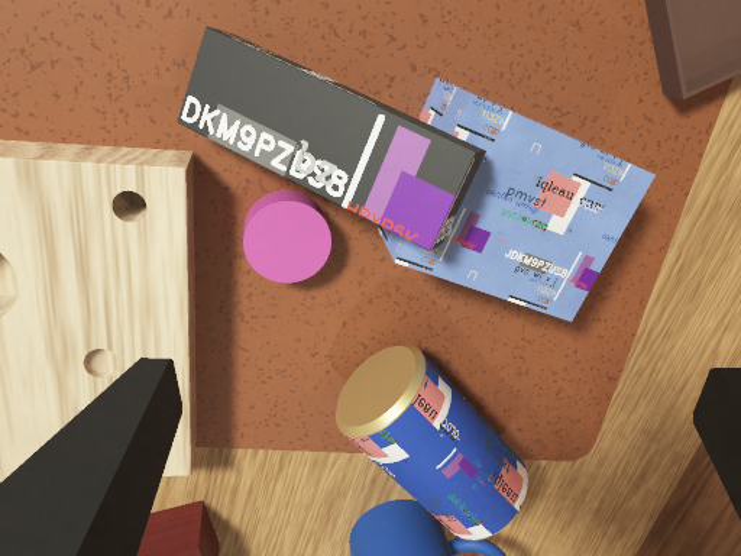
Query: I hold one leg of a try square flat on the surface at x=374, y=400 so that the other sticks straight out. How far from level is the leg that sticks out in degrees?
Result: 0
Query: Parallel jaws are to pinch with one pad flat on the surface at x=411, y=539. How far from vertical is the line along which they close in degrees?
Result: 90
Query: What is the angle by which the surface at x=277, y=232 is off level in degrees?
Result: 0
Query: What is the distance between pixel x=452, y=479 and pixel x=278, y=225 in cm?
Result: 17.6
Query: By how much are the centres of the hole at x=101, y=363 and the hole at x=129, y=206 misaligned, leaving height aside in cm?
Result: 8.9
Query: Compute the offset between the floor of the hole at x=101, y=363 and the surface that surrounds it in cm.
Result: 0.5
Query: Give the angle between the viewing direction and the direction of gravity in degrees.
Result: 26
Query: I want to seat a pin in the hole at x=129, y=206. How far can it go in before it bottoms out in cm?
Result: 2.4
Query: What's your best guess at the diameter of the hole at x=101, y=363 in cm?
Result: 1.8
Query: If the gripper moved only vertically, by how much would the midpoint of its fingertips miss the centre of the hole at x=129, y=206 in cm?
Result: 9.8
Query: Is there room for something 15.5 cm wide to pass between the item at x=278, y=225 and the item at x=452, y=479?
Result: Nope
